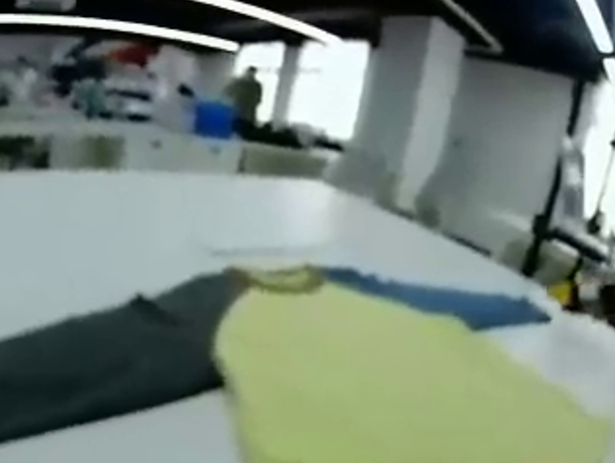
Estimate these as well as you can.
Input: Does the point at (164, 22) appear deeper in the image than the long-sleeved shirt near (389, 403)?
Output: Yep
Input: Give the range difference of the point at (163, 43) relative to the point at (500, 194). A rough figure will do. Spell it out.
Output: Four feet
Input: Judging from the image, how far is the long-sleeved shirt near (389, 403) from the point at (231, 57)? A rough figure will do. Spell it out.
Output: Twenty-three feet
Input: Which has the larger depth value, the point at (246, 251) or the point at (178, 42)?
Output: The point at (178, 42)
